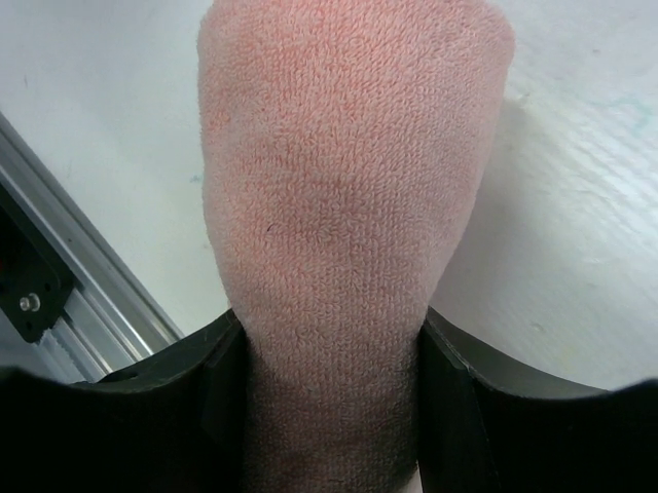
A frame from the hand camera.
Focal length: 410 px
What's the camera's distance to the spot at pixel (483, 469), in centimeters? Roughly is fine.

7 centimeters.

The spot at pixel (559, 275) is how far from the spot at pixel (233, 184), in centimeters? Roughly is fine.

13 centimeters.

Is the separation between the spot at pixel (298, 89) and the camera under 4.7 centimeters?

No.

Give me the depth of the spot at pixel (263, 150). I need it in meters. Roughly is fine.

0.10 meters.

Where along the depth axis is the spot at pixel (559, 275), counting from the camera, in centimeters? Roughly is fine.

16 centimeters.

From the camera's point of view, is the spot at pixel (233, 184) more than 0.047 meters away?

Yes.

